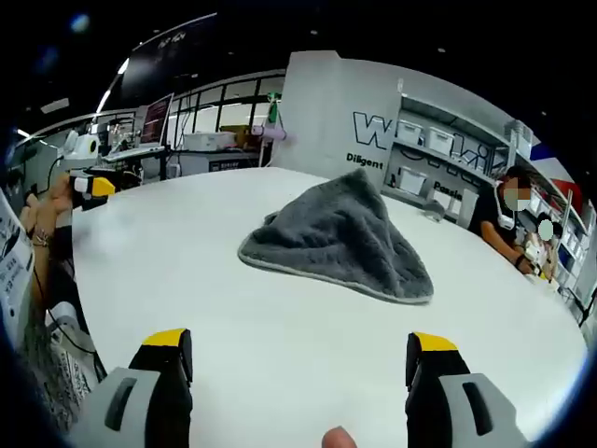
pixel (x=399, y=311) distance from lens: 20.9 cm
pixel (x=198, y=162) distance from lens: 197.6 cm
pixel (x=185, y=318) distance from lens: 15.3 cm
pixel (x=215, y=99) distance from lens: 342.0 cm
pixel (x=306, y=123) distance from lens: 241.5 cm
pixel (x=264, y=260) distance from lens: 25.6 cm
